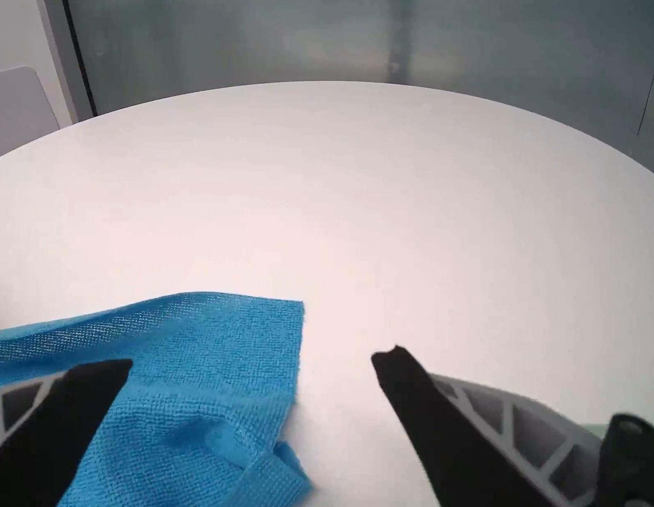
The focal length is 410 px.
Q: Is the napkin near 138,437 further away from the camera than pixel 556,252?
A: no
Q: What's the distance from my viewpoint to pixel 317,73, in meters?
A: around 0.859 meters
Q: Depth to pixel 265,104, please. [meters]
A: around 0.634 meters
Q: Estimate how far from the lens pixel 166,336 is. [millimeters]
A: around 246 millimeters
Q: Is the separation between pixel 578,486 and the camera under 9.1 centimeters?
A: yes
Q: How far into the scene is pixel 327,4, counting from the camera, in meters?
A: around 0.766 meters
